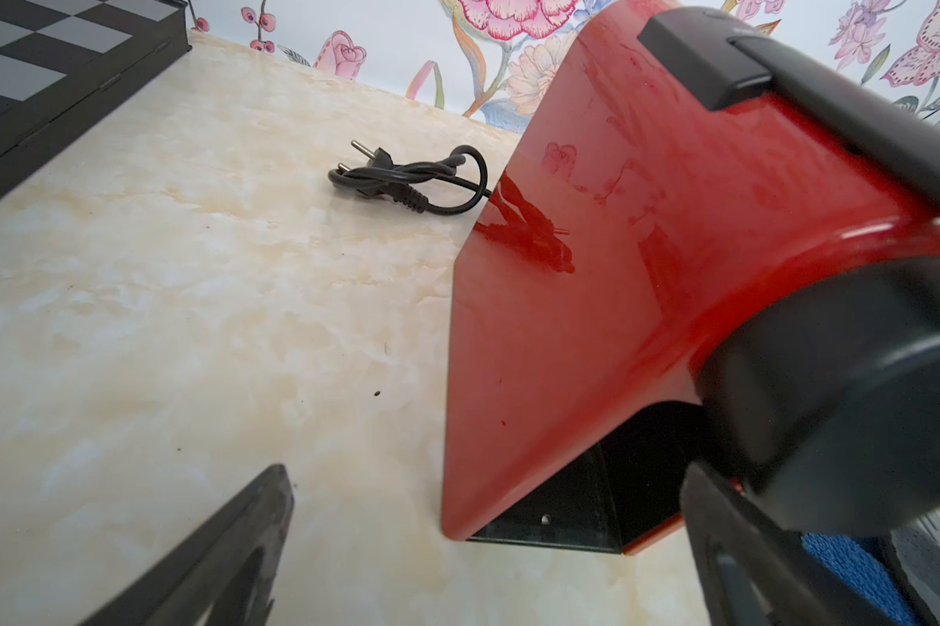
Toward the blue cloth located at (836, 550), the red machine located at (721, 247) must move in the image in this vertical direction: down.
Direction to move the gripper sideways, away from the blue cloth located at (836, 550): left.
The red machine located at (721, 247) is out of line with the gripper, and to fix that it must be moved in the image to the left.
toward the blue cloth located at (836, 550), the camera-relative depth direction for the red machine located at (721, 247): farther
